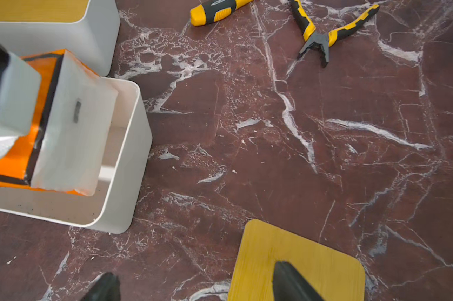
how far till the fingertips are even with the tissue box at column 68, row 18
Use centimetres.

Roughly 23.3cm ahead of the tips.

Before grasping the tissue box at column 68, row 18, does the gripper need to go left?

Yep.

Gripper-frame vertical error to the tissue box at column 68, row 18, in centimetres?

I'd say 8.3cm up.

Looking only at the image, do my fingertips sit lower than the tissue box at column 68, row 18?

Yep.

